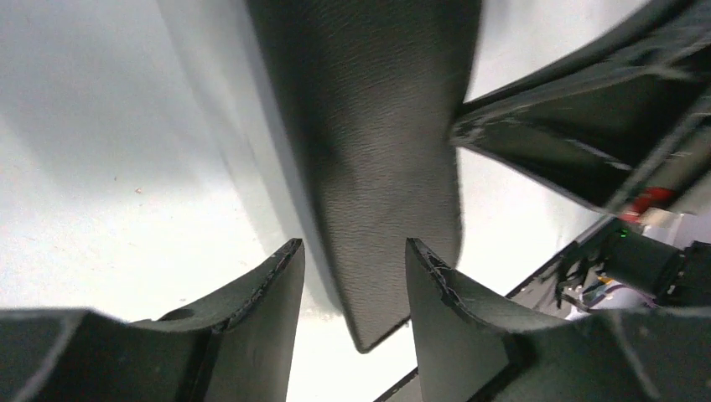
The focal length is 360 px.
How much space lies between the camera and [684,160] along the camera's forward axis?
0.452ft

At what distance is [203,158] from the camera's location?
0.145 metres

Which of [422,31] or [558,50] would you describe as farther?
[558,50]

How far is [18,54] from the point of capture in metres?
0.105

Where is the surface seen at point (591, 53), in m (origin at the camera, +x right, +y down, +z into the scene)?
(0.096, -0.061, 0.147)

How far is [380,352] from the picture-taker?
0.263m

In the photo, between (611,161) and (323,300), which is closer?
(611,161)

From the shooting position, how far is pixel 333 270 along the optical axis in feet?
0.615

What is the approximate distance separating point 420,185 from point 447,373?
0.398ft

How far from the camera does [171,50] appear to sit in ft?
0.413

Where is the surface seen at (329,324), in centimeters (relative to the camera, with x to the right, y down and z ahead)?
(-1.7, 7.6, 22.2)

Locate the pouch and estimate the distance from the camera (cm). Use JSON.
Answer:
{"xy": [378, 134], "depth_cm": 16.4}

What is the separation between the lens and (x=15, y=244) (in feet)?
0.395

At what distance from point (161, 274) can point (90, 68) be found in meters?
0.083

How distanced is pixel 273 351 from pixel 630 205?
15.7 centimetres

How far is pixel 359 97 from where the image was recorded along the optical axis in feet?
0.498

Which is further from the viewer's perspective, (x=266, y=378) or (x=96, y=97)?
(x=96, y=97)

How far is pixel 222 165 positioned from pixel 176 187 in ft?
0.065
